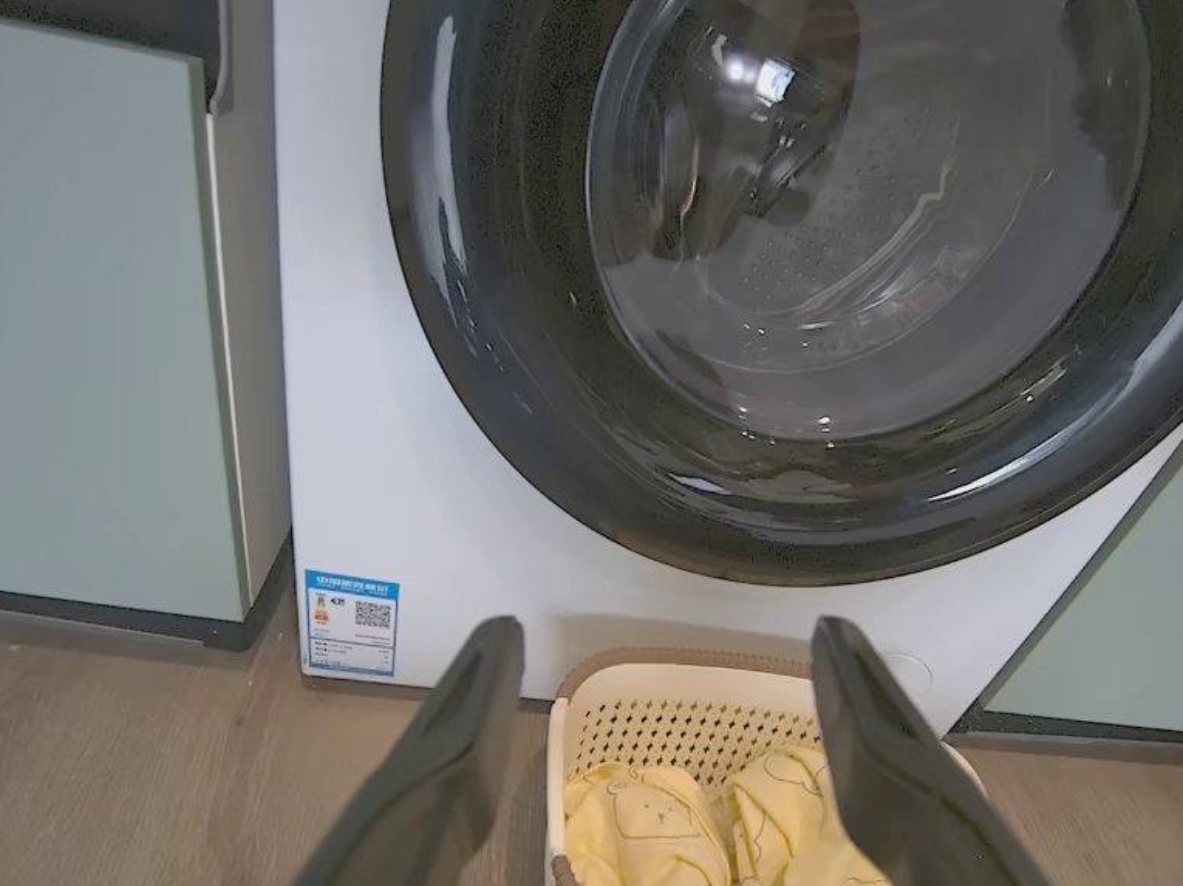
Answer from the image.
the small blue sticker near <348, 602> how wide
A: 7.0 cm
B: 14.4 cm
A
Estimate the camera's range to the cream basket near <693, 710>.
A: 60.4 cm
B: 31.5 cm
A
